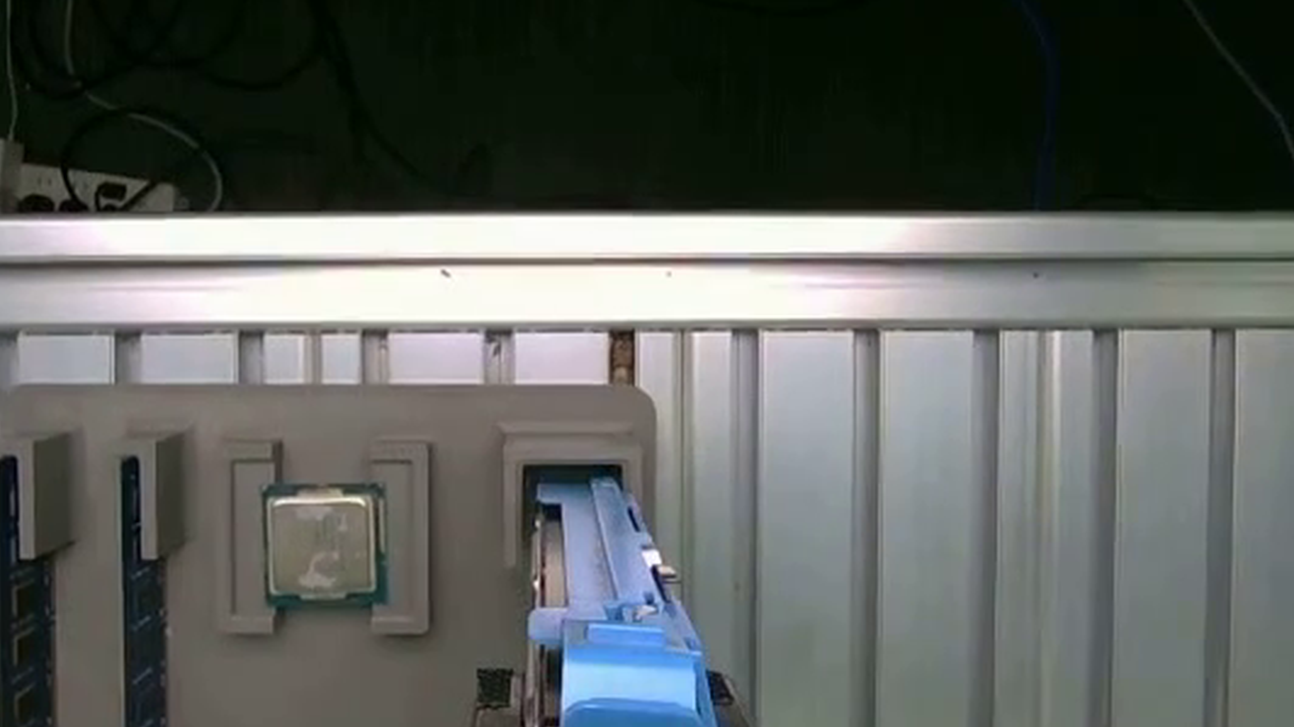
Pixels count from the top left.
Distance of the processor chip from the lens? Answer in inches. Roughly is fine.

11 inches.

Determine whether the processor chip is narrower than 0.6 inches.

No.

